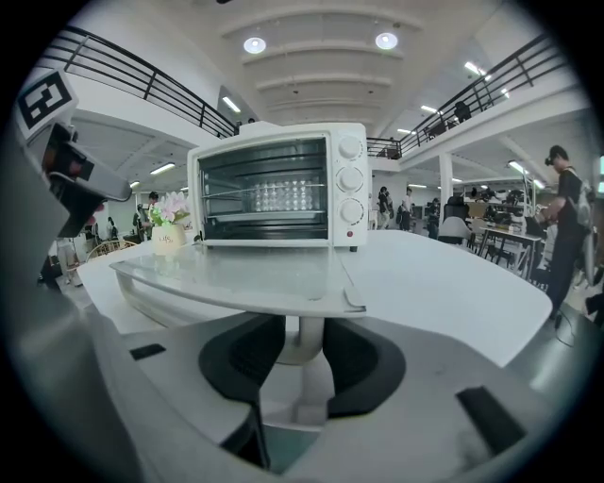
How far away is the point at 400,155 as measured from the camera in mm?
4962

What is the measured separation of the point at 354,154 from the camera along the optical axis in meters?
0.242

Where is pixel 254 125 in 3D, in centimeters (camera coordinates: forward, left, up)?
(380.6, 157.1, 361.6)

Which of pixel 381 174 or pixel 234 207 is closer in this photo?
pixel 234 207

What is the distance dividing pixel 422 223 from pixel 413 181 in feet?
7.385

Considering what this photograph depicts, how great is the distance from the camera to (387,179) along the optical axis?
623.0 cm

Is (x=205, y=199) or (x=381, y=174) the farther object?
(x=381, y=174)

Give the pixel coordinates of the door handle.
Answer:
[299,345]

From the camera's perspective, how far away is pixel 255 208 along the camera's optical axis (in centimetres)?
56.4

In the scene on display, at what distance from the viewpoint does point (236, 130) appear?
12.877 ft

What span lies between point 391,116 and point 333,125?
8.061m

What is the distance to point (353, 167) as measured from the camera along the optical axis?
0.256m

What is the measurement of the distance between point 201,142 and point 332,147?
3.885 meters

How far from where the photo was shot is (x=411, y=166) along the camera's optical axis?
13.592 ft

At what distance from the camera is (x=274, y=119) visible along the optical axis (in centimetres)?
659.7

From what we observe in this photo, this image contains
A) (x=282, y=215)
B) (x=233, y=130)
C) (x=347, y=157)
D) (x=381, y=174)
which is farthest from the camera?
(x=381, y=174)

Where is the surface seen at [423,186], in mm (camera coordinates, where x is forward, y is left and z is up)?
(6232, -6662, 2806)

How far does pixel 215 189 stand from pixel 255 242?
22.7 cm
